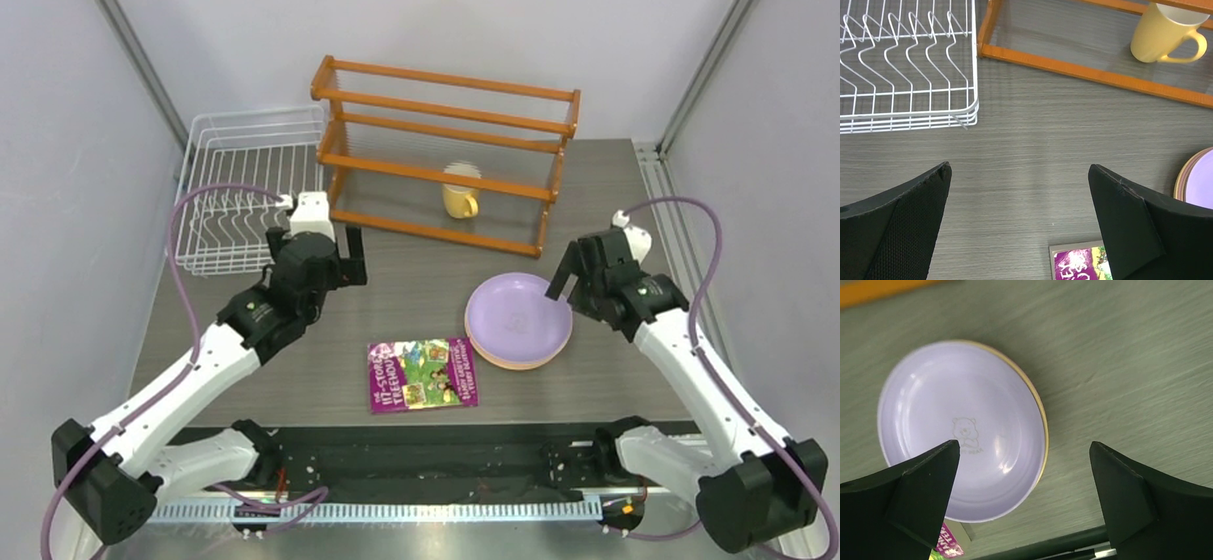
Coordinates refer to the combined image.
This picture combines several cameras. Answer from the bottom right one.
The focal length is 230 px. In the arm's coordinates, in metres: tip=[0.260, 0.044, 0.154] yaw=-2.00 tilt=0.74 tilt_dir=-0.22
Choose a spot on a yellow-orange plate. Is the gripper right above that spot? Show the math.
Yellow-orange plate: at (1043, 421)
Spot straight below the gripper: (1040, 424)
Gap right in the picture ≈ 0.005 m
Gap up in the picture ≈ 0.004 m
Picture right, in the arm's axes = (cos(yaw), sin(yaw)) = (cos(-2.00), sin(-2.00)) = (-0.416, -0.909)
Picture up, in the arm's axes = (-sin(yaw), cos(yaw)) = (0.909, -0.416)
Move = gap right × picture right + gap up × picture up = 0.005 × (-0.416, -0.909) + 0.004 × (0.909, -0.416) = (0.002, -0.006) m
Target = tip + move = (0.260, 0.044) + (0.002, -0.006) = (0.262, 0.038) m
Distance to move = √(0.002² + (-0.006)²) = 0.006 m
Lined up (within 0.02 m)? 0.006 < 0.02, so yes
